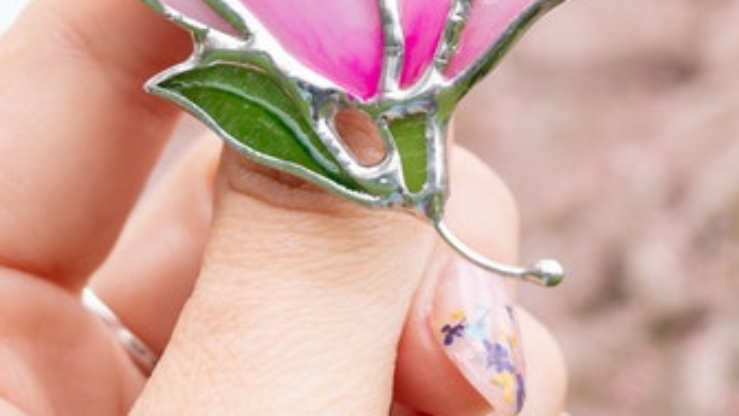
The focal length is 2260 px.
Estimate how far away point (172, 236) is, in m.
0.277
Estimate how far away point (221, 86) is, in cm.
21.0
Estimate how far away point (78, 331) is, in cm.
25.9
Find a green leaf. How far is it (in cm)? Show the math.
Position in the image: (258, 117)
Endpoints: (172, 69), (374, 192)
Size in pixels = sqrt((374 - 172)^2 + (192 - 69)^2) = 237 px
Actual size ≈ 2.2 cm
Depth = focal length * actual size / size in pixels = 2260 * 2.2 / 237 = 21.0 cm
